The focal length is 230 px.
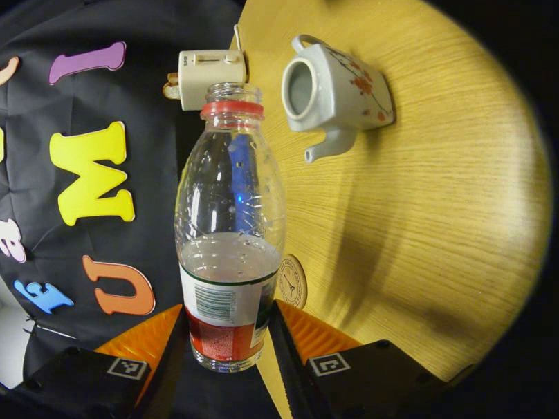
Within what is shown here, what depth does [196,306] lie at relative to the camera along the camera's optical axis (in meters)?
0.096

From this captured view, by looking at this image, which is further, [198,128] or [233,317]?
[198,128]

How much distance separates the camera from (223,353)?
104mm

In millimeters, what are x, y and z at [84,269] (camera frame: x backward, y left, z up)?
(-542, 697, -253)

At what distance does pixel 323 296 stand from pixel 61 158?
2.786 ft

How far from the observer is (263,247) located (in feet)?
0.315

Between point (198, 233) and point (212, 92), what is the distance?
7.8 cm

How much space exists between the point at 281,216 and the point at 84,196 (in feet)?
2.394

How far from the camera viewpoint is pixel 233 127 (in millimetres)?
94

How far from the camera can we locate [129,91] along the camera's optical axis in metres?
0.489

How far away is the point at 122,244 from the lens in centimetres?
57.0

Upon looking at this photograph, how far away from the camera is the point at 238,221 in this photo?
0.297 feet

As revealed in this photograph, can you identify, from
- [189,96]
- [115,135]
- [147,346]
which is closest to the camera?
[147,346]

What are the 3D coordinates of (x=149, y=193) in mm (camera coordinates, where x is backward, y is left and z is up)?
(-569, 379, 58)

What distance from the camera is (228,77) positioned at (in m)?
0.366

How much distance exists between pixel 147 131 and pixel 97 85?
12.24 inches

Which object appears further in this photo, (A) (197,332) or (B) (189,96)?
(B) (189,96)

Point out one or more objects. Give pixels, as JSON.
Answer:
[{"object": "water bottle", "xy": [229, 229]}]
